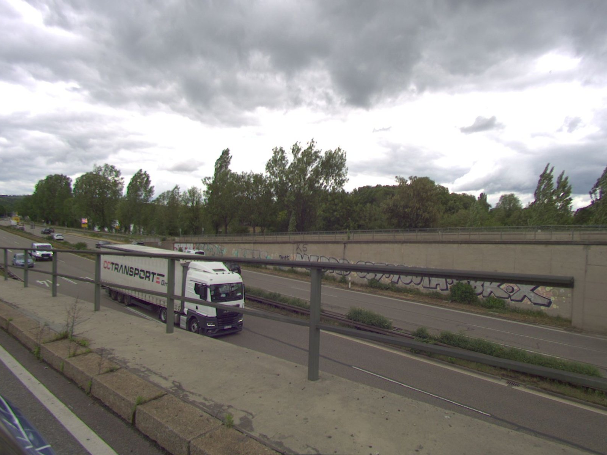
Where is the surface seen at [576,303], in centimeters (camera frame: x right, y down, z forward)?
(2002, 542, 2727)

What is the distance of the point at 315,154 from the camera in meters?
65.7

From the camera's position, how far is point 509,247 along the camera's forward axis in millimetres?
30418

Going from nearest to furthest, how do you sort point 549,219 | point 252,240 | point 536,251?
1. point 536,251
2. point 549,219
3. point 252,240

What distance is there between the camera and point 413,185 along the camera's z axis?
4673 cm

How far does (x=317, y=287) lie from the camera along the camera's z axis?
39.6 meters

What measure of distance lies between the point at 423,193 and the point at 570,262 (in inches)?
812

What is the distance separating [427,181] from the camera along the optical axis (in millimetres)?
47058

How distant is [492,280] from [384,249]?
10.6 meters

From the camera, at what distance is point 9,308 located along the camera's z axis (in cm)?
704

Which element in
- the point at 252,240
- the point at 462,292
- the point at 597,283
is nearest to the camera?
the point at 597,283

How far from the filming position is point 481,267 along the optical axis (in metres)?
31.9

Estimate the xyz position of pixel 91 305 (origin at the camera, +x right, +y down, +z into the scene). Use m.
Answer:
(-15.52, 5.53, 28.08)

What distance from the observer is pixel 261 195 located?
65.7 meters

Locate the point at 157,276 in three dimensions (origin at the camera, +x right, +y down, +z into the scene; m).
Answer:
(-9.23, 3.01, 24.18)

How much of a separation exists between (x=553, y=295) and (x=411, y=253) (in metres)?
12.0

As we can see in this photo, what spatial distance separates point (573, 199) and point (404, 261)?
21.9 metres

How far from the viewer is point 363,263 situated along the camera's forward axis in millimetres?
40054

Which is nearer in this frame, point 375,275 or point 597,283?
point 597,283

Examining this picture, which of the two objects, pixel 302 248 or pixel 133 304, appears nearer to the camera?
pixel 133 304

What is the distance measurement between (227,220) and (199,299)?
56497 millimetres

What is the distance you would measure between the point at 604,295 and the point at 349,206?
33.4 m
